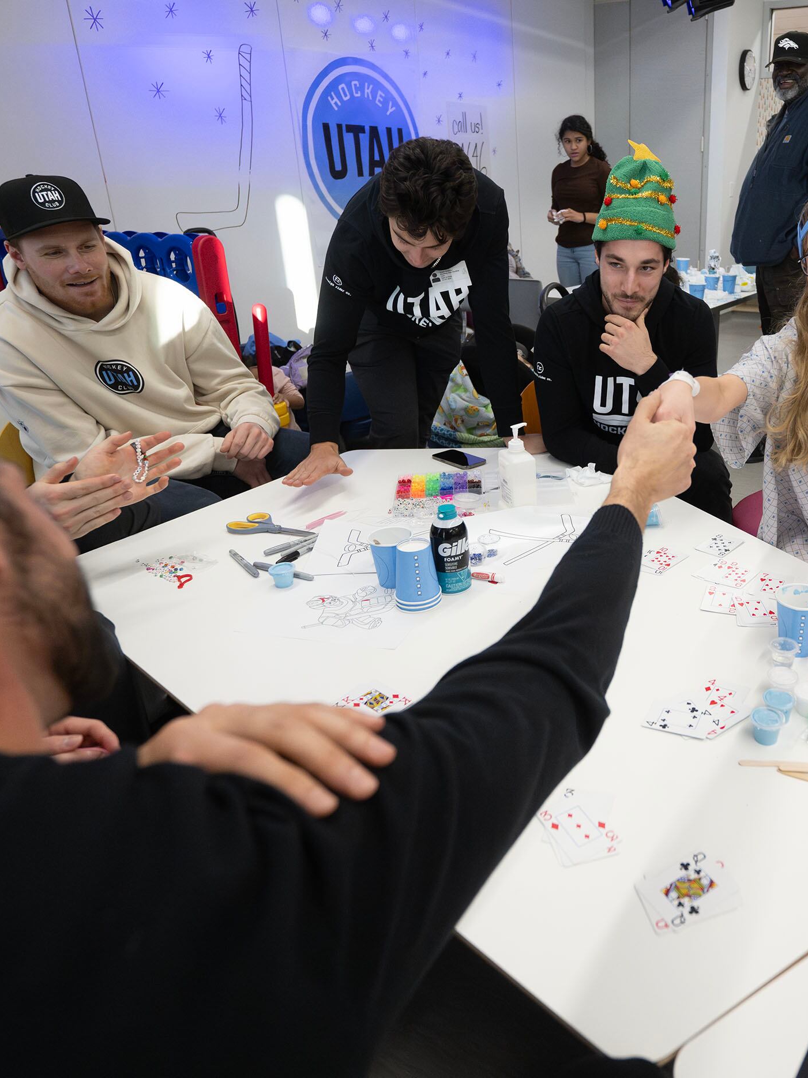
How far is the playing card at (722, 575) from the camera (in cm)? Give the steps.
Opposite edges: (702, 567), (749, 578)
True size ≈ 9.6 cm
Apparent size = √((749 − 702)² + (578 − 567)²) = 48 px
Focal length ≈ 790 px
Distance = focal length × true size / apparent size = 790 × 9.6 / 48 = 158.0 cm
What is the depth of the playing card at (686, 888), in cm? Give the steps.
Opposite edges: (647, 915), (730, 875)
True size ≈ 10.5 cm
Apparent size = √((730 − 647)² + (915 − 875)²) = 92 px
Distance = focal length × true size / apparent size = 790 × 10.5 / 92 = 90.2 cm
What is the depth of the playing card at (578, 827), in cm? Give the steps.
Opposite edges: (546, 833), (617, 834)
True size ≈ 8.9 cm
Apparent size = √((617 − 546)² + (834 − 833)²) = 71 px
Distance = focal length × true size / apparent size = 790 × 8.9 / 71 = 99.0 cm
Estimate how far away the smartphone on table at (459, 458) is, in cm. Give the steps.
Opposite edges: (438, 450), (485, 465)
True size ≈ 14.2 cm
Apparent size = √((485 − 438)² + (465 − 450)²) = 49 px
Distance = focal length × true size / apparent size = 790 × 14.2 / 49 = 228.9 cm
